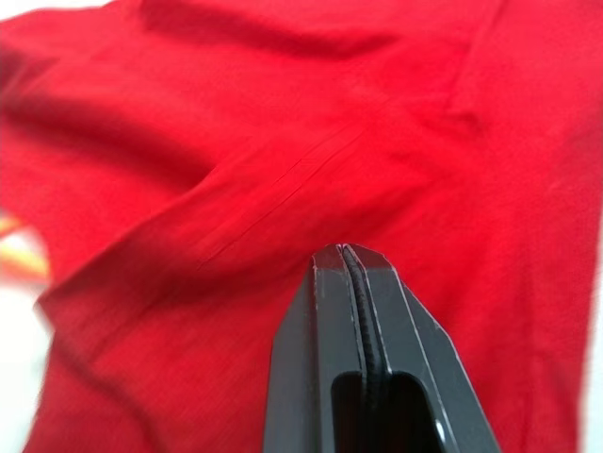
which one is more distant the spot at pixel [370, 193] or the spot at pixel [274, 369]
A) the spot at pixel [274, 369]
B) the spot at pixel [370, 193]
B) the spot at pixel [370, 193]

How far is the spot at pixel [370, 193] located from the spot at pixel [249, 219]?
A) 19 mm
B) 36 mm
B) 36 mm

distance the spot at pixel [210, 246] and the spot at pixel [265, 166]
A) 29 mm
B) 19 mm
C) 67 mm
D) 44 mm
A) 29 mm

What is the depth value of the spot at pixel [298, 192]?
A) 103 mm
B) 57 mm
A) 103 mm

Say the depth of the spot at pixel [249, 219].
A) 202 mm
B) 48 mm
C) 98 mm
C) 98 mm

